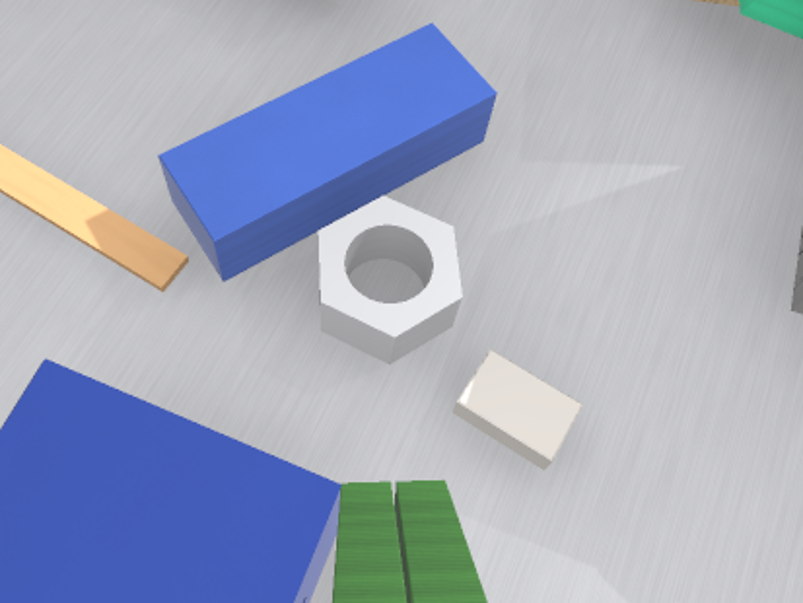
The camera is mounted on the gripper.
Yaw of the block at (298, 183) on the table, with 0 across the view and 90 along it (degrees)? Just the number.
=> 34
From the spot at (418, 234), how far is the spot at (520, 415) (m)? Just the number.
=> 0.056
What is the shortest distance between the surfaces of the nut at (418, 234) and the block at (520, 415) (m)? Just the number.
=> 0.014
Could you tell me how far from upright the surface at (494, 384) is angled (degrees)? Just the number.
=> 90
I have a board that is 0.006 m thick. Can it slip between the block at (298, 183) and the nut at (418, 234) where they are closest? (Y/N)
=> Y
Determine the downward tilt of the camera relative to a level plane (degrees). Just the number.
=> 64
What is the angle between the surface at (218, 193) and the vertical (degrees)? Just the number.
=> 90
